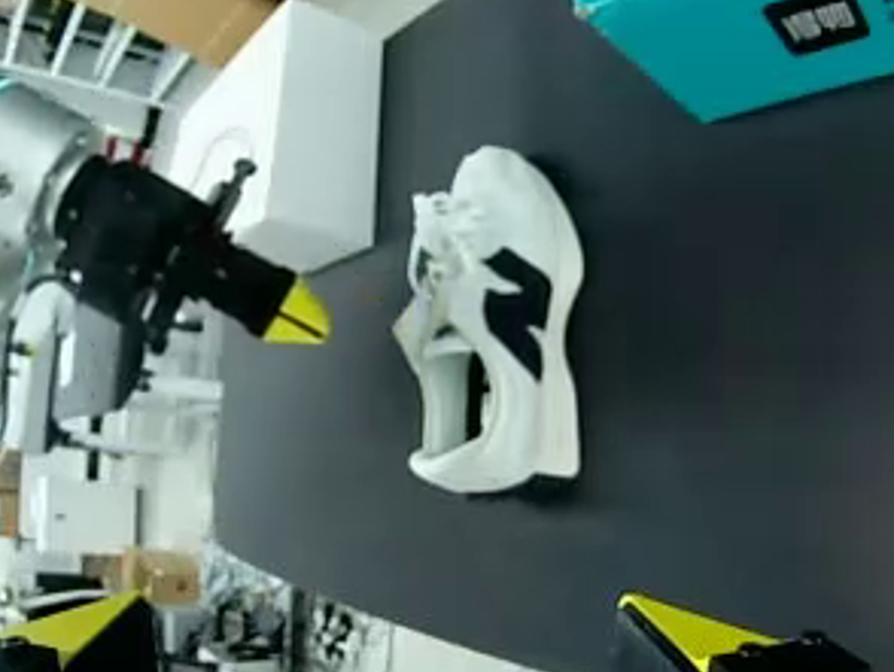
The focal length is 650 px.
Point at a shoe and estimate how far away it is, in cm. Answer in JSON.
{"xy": [491, 336], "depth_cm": 44.5}
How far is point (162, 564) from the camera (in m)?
2.903
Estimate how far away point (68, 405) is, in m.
2.250
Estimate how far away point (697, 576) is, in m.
0.376
